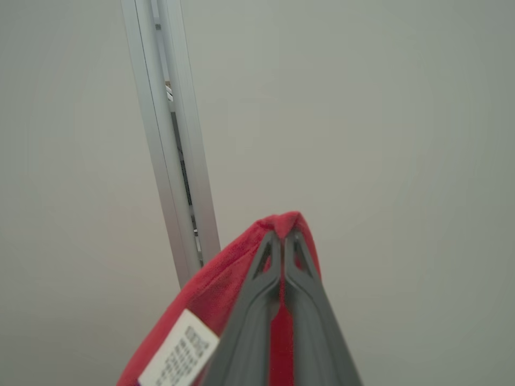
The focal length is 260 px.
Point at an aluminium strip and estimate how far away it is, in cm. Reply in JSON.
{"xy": [171, 161], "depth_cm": 37.1}
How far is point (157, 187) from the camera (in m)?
0.379
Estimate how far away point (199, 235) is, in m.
0.403
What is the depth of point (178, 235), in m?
0.400
